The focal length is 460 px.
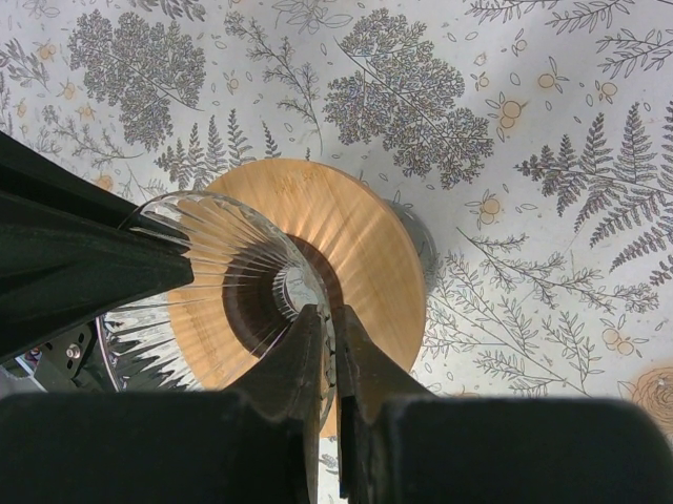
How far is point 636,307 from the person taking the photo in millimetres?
266

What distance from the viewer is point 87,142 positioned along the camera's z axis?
41.3cm

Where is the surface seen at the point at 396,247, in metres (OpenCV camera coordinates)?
(0.025, -0.002, 0.192)

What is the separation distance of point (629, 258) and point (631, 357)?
0.060 meters

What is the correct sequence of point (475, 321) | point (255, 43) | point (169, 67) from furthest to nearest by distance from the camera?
1. point (169, 67)
2. point (255, 43)
3. point (475, 321)

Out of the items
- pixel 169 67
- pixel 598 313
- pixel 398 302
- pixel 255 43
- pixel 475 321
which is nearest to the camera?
pixel 398 302

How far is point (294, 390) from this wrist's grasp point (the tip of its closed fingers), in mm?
71

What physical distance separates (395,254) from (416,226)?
0.401ft

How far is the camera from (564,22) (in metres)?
0.263

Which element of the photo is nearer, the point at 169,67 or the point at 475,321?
the point at 475,321

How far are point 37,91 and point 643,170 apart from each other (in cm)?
50.3

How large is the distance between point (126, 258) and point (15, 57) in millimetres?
427

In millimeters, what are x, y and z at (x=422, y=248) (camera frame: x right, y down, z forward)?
(58, -2, 309)

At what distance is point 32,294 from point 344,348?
10.4 cm

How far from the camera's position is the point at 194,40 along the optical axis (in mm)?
358

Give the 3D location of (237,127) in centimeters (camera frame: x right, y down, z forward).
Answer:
(-7.7, -9.6, 35.2)

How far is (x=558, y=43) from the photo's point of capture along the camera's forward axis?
0.266 meters

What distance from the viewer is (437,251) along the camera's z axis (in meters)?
0.306

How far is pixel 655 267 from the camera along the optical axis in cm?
26.0

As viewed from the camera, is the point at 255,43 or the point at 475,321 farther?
the point at 255,43

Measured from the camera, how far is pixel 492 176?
0.944 feet

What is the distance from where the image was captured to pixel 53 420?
32 mm

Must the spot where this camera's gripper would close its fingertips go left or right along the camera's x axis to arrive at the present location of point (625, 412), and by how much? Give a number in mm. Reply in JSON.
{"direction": "right", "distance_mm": 23}

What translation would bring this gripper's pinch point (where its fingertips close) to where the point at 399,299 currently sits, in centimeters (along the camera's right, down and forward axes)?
(2.8, 0.0, 4.1)

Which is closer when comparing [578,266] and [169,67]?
[578,266]

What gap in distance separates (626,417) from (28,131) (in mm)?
536

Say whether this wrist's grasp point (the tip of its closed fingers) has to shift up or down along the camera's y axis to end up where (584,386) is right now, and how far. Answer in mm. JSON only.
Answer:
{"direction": "down", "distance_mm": 64}
